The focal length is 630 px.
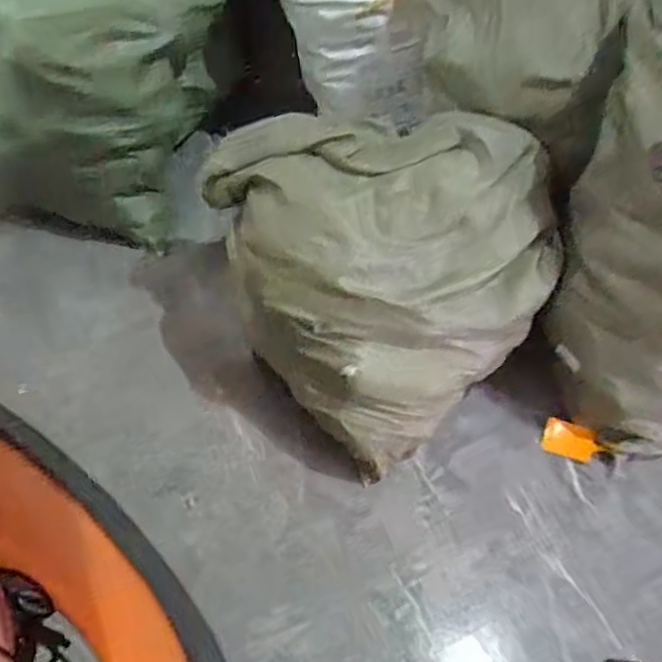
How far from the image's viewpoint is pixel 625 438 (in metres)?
1.302

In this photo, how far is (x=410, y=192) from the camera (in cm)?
114.0

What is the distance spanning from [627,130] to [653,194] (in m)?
0.112

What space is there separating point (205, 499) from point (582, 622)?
2.308 feet

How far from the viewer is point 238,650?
1.064 meters

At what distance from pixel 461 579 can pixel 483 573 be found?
42 millimetres

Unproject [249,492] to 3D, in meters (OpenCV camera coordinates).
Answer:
(-0.154, 0.306, 1.194)

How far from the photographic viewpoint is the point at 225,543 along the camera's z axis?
1154mm

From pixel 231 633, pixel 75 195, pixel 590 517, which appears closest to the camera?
pixel 231 633

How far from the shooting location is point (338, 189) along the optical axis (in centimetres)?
117.4

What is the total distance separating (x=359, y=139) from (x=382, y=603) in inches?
32.84

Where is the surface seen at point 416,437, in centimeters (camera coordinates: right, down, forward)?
(16.5, 20.6, 121.5)

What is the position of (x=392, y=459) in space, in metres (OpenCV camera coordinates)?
(0.117, 0.243, 1.193)

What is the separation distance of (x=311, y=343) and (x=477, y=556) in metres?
0.504

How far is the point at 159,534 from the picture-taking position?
1.135m

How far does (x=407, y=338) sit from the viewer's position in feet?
3.718

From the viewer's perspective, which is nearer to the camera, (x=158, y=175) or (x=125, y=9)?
(x=125, y=9)

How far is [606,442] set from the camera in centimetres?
127.6

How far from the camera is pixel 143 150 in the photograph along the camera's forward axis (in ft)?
4.690

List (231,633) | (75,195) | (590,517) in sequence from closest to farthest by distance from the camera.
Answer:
(231,633)
(590,517)
(75,195)

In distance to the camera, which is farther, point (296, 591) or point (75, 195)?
point (75, 195)

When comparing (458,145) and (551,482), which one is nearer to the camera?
(458,145)

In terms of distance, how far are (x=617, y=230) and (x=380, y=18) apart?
668 mm
